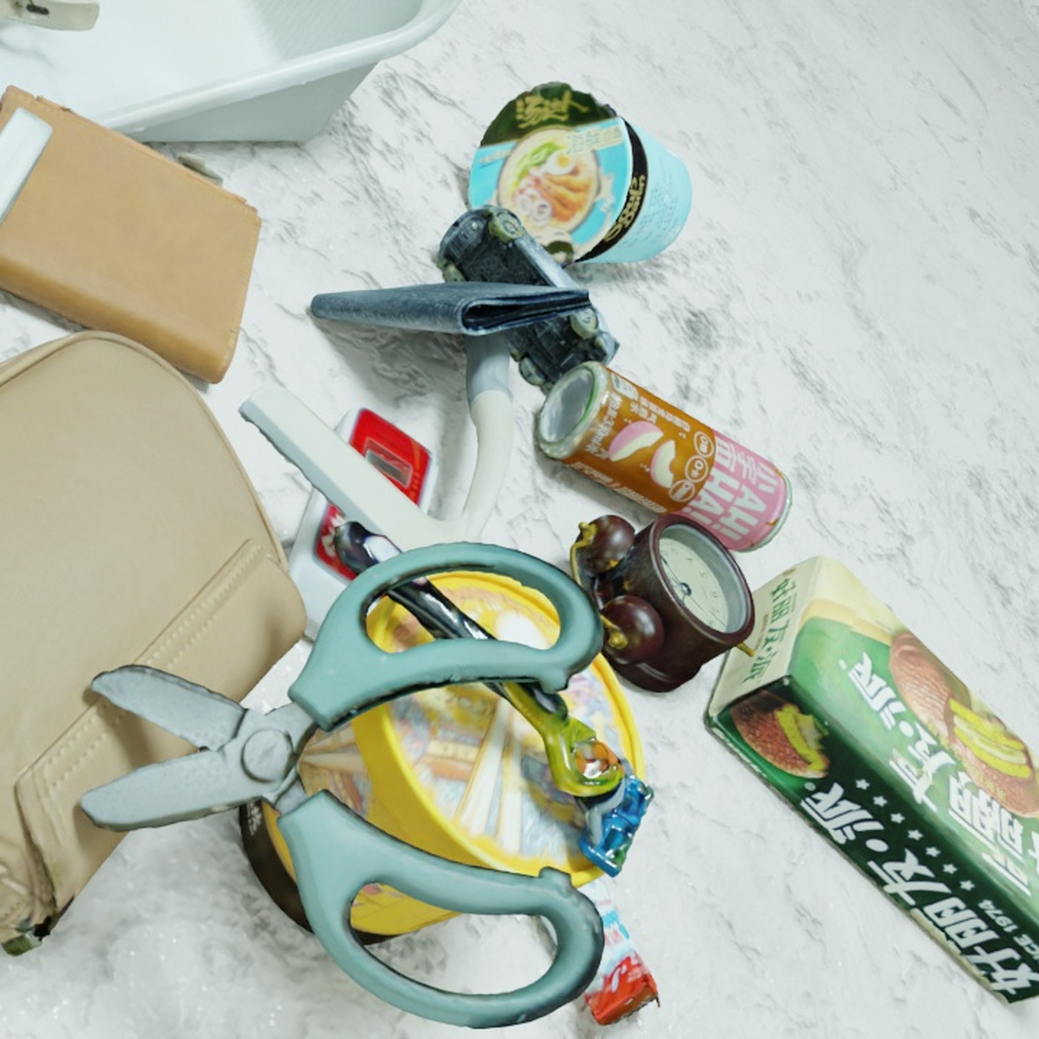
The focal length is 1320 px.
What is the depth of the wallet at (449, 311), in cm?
68.9
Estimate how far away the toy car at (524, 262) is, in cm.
75.7
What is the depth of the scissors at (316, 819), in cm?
39.1
